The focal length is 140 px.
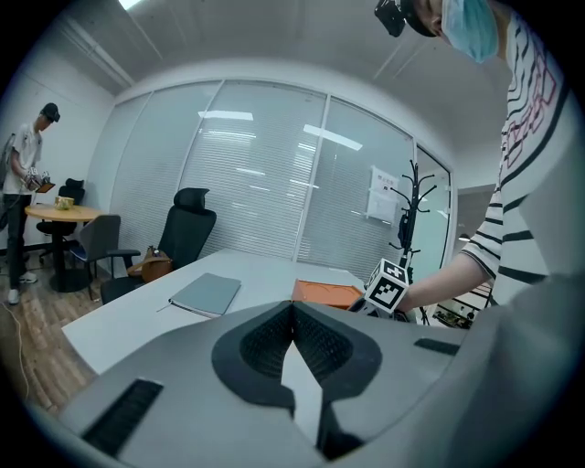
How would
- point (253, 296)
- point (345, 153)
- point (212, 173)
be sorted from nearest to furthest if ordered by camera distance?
point (253, 296) < point (212, 173) < point (345, 153)

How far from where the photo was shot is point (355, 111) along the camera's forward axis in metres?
1.074

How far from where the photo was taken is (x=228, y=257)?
0.802 meters

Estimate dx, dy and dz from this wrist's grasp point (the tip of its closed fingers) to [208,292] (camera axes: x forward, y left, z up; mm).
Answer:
(254, 261, -126)

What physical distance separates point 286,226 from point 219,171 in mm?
708

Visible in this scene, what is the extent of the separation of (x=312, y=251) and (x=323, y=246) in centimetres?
10.2

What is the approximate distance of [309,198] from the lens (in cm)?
106.7

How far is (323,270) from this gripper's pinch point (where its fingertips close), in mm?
953

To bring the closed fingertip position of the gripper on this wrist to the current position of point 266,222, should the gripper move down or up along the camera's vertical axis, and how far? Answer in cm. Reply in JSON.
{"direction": "up", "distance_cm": 14.2}

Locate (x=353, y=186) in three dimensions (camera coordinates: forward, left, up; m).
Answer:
(1.109, -0.530, 0.411)

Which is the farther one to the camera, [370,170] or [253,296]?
[370,170]

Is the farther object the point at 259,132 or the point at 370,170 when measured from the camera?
the point at 370,170

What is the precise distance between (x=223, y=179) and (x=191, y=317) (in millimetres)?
1024

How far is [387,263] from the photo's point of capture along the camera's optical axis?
10.39 inches

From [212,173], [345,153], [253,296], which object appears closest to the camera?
[253,296]

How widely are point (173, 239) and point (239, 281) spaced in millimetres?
714

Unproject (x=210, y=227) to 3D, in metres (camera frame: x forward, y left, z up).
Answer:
(0.777, 0.501, 0.042)

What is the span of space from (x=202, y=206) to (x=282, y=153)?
73.6 centimetres

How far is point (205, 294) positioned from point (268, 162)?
1016 mm

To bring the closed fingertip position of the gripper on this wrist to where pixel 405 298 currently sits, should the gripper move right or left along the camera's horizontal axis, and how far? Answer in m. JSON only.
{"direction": "right", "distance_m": 0.230}

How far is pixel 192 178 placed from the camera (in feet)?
3.173

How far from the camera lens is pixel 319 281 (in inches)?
29.57

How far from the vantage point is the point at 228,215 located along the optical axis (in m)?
1.020

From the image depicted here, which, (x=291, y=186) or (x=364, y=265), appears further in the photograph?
(x=364, y=265)

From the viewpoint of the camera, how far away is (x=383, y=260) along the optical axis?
0.899ft

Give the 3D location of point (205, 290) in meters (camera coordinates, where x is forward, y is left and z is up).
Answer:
(0.371, 0.271, -0.175)

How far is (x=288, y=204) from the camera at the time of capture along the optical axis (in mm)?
1060
